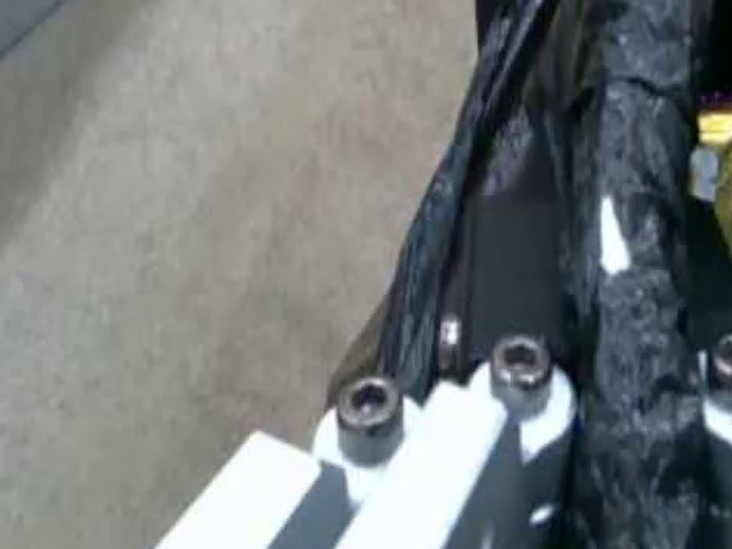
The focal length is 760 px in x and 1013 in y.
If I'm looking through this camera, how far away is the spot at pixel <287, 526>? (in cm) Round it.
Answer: Approx. 8 centimeters.
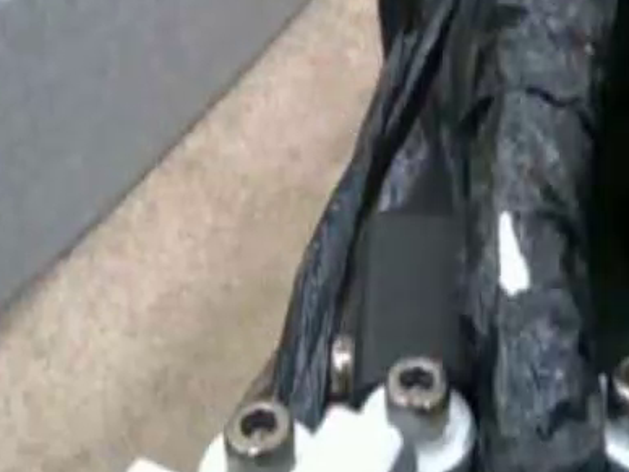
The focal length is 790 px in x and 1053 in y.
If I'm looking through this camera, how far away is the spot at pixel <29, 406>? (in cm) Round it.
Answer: Approx. 51 centimeters.
